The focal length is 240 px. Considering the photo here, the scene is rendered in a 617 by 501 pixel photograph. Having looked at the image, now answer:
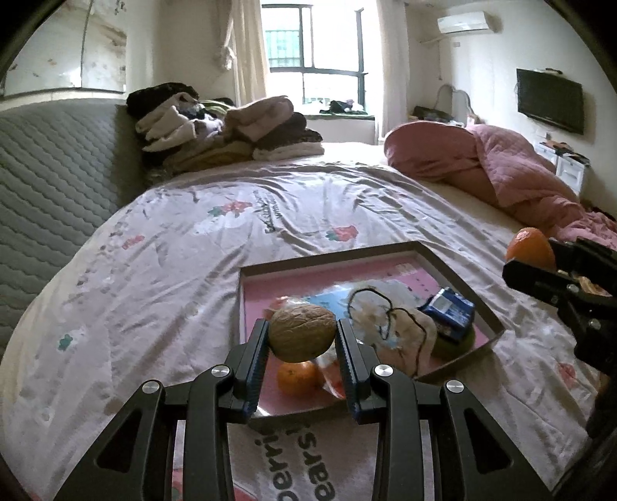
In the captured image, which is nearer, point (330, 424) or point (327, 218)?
point (330, 424)

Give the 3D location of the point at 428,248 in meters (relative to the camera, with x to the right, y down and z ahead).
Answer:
(0.207, -0.026, 0.361)

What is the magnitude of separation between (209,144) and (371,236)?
1.04m

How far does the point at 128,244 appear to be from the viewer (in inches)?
18.05

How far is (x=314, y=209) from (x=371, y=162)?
554mm

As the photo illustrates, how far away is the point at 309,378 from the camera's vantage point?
7.74 inches

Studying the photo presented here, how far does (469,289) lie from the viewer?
10.72 inches

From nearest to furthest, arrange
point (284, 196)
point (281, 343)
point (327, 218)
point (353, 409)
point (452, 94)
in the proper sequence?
point (353, 409) → point (281, 343) → point (327, 218) → point (284, 196) → point (452, 94)

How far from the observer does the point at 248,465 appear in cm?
14.7

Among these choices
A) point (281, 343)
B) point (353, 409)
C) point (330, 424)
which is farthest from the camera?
point (330, 424)

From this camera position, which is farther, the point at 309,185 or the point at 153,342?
the point at 309,185

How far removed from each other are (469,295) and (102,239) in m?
0.84

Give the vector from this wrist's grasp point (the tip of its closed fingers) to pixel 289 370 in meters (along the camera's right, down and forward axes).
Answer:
(-0.014, 0.062, 0.070)

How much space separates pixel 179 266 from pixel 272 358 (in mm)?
258

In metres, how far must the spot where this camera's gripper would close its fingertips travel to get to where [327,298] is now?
0.19

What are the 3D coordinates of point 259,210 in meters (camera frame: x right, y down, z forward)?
(-0.109, -0.130, 0.560)

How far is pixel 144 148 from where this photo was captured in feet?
3.01

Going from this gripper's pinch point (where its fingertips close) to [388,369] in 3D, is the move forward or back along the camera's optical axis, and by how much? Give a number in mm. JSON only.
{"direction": "back", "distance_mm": 52}

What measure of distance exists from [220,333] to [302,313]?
209 mm

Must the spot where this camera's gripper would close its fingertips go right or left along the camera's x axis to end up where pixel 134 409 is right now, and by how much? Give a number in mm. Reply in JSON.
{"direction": "left", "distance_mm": 56}

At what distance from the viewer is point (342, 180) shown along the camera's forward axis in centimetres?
72.2

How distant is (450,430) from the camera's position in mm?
48

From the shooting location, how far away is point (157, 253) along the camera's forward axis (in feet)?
1.39

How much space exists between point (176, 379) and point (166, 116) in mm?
1245

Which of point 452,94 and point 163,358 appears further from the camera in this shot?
point 452,94

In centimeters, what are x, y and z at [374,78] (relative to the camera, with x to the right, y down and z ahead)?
(93.6, -248.5, 235.7)

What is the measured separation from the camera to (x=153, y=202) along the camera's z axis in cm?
66.9
